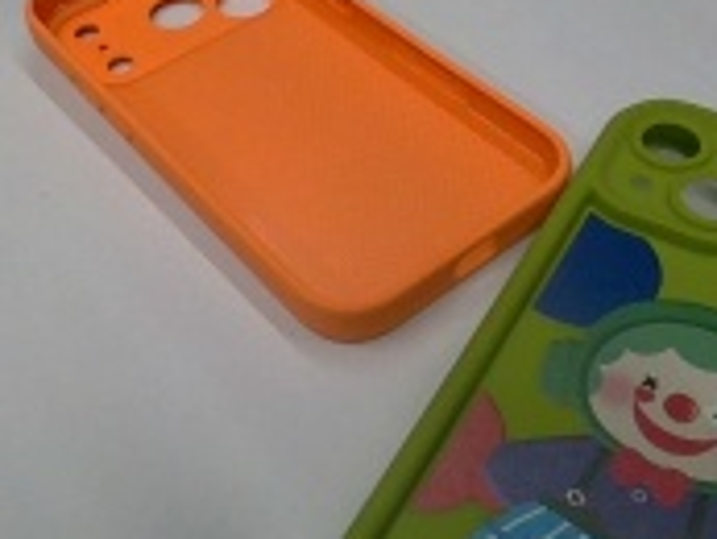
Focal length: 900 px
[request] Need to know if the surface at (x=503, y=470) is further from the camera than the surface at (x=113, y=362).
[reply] no
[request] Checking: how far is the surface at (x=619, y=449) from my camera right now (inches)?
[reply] 6.5 inches
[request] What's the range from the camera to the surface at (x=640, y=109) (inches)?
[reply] 8.5 inches
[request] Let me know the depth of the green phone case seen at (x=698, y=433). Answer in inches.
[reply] 6.5 inches
